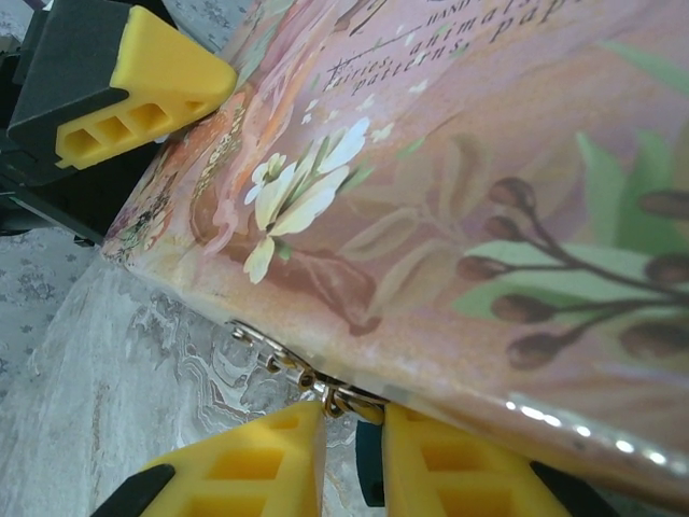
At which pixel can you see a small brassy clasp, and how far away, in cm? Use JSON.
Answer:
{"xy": [336, 402], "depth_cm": 8.2}

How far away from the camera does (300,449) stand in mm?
69

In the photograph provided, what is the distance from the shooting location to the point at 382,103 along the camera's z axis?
0.073 meters

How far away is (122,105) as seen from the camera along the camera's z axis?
131mm

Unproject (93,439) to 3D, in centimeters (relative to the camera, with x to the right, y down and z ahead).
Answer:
(-17.7, 12.7, 29.2)

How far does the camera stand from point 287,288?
7.0 cm

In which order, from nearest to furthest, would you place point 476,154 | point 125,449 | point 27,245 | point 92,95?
point 476,154 < point 92,95 < point 125,449 < point 27,245

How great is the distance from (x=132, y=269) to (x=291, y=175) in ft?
0.228

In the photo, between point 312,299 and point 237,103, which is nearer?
point 312,299

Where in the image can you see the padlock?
(369, 475)

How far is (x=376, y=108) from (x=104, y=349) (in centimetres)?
37.7

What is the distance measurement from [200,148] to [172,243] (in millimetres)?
39

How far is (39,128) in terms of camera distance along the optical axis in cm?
12.7

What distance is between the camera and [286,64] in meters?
0.124

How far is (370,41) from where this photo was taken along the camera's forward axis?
89mm

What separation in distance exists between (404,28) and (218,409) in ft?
0.626

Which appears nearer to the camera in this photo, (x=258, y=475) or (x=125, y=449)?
(x=258, y=475)

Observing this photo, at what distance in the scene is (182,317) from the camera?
28.8 cm

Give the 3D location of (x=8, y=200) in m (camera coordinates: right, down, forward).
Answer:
(-0.129, -0.022, 0.159)
